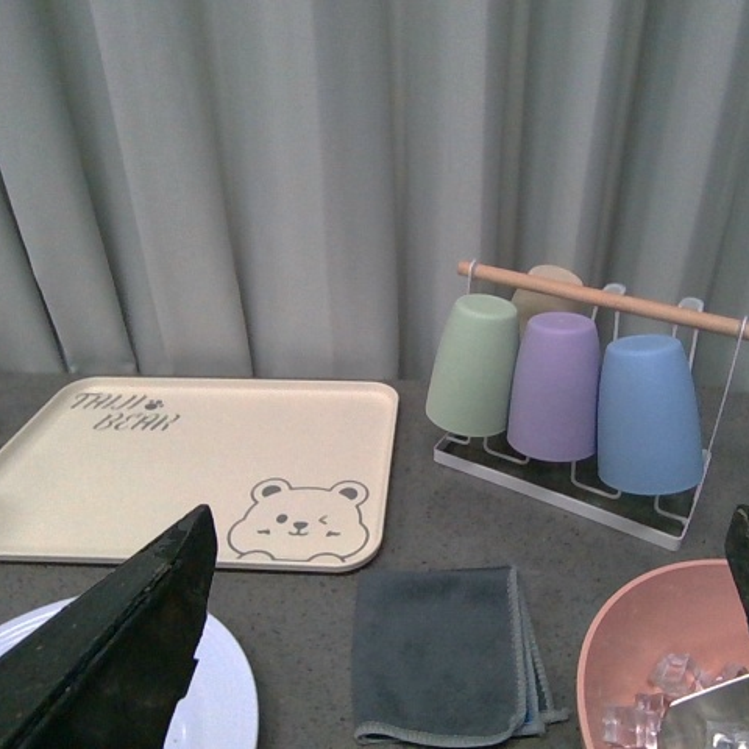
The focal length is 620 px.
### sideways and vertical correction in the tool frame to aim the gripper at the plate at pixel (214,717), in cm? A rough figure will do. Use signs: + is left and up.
(+12, -28)

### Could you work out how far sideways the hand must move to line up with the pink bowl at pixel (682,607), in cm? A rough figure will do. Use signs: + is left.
-15

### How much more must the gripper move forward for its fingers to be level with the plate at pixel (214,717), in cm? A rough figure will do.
14

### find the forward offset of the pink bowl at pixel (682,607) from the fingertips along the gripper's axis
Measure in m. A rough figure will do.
0.17

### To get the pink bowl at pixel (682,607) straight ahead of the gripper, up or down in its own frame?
down

